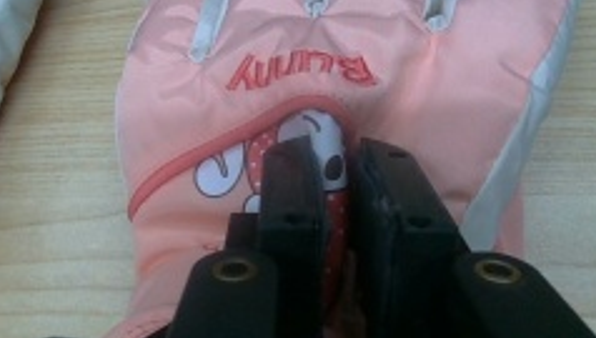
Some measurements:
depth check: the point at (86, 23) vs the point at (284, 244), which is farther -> point at (86, 23)
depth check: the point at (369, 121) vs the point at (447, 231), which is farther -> point at (369, 121)
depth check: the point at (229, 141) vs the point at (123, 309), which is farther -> point at (123, 309)
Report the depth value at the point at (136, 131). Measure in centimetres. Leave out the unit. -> 11.8
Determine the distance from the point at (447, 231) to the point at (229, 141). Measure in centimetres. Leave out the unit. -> 5.2
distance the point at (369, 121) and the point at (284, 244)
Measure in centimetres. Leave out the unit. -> 4.6
